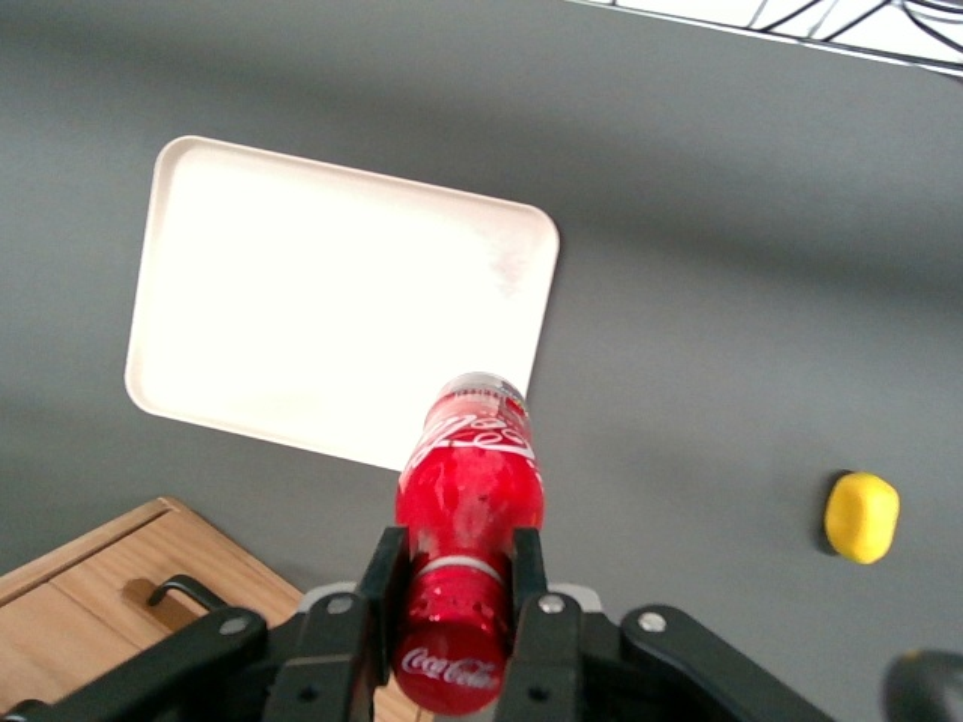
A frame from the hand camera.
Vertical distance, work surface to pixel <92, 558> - 4.3 in
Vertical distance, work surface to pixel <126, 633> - 6.1 in
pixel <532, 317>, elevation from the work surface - 0.0 in
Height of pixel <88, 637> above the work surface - 6.7 in
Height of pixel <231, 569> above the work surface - 1.4 in
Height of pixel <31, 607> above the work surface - 6.7 in
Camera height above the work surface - 21.4 in
